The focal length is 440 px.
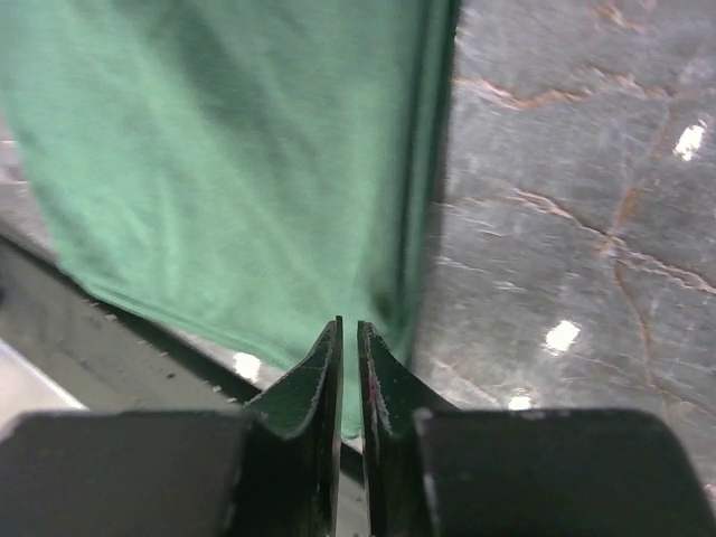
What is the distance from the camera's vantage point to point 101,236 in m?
0.25

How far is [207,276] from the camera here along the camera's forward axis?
21.2 cm

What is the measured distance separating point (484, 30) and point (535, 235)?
5.9 cm

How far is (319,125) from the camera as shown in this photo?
0.15 metres

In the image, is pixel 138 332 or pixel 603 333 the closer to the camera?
pixel 603 333

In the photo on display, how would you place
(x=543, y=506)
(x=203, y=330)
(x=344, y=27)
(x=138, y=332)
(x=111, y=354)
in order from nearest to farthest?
(x=543, y=506)
(x=344, y=27)
(x=203, y=330)
(x=138, y=332)
(x=111, y=354)

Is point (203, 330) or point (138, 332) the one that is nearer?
point (203, 330)

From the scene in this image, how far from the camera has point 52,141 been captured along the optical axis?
0.771 feet

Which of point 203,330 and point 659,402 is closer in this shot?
point 659,402

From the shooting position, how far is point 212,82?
6.54 inches

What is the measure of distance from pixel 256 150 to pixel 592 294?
4.98 inches

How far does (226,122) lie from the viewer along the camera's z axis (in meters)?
0.17

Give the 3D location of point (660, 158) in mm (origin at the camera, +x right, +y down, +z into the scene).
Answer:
(76, -28, 108)

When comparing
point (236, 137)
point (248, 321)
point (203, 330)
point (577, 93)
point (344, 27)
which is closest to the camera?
point (577, 93)

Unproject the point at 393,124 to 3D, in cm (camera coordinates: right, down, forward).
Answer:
(1.2, -4.6, 13.8)

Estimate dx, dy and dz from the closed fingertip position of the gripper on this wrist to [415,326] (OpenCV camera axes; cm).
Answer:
(2.4, 0.0, 1.5)

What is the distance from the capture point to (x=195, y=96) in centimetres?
17.3

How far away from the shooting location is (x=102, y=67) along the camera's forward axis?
193 mm

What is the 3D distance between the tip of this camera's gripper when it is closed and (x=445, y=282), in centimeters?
3.7

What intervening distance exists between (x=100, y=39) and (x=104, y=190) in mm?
74

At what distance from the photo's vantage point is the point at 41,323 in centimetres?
33.0

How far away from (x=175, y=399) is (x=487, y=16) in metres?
0.26

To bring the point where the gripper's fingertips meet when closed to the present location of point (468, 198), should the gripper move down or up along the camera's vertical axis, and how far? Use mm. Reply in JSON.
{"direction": "up", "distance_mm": 43}

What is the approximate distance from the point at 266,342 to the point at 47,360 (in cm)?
25.2

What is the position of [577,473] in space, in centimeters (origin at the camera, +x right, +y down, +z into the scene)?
(1.6, 1.5, 3.1)

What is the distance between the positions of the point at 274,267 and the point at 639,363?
0.13 m

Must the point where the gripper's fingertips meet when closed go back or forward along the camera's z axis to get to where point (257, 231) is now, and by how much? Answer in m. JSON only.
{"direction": "forward", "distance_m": 0.033}
